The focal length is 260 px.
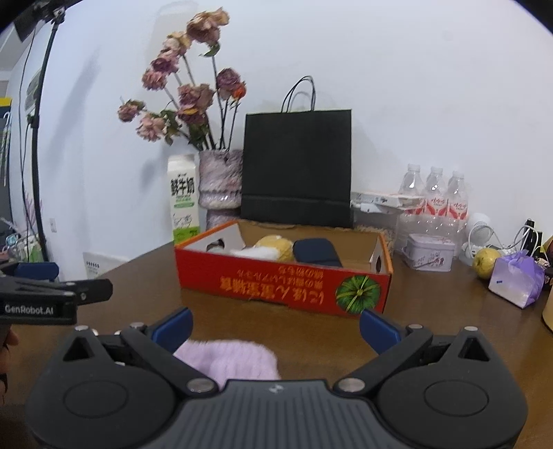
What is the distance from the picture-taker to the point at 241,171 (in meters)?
0.607

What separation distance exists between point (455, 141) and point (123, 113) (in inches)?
34.41

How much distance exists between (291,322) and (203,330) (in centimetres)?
11.4

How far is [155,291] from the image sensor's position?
397 millimetres

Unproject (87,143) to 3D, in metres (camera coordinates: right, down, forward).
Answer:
(-0.864, -0.483, 0.863)

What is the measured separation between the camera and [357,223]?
55.1cm

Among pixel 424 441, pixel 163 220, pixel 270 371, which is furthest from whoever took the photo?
pixel 163 220

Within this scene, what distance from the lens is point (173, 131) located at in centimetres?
54.9

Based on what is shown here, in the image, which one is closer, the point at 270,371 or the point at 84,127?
the point at 270,371

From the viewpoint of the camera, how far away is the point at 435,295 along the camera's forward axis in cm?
38.2

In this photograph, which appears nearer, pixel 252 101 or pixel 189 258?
pixel 189 258

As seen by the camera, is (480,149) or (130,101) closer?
(480,149)

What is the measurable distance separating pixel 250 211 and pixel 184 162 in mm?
214

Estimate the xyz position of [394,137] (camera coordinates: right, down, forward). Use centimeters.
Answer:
(29.4, -28.0, 55.1)

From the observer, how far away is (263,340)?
289 mm

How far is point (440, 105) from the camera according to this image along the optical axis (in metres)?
0.481

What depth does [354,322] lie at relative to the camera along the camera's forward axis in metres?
0.323

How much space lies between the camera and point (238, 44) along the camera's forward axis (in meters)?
0.580

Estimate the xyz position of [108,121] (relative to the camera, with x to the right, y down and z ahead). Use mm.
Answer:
(-693, -527, 794)

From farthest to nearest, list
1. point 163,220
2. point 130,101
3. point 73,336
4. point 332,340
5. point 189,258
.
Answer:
point 163,220 > point 130,101 > point 189,258 > point 332,340 > point 73,336

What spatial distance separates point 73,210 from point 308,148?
4.007ft

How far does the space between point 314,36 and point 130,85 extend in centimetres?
69.4

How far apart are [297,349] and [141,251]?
85.3 centimetres
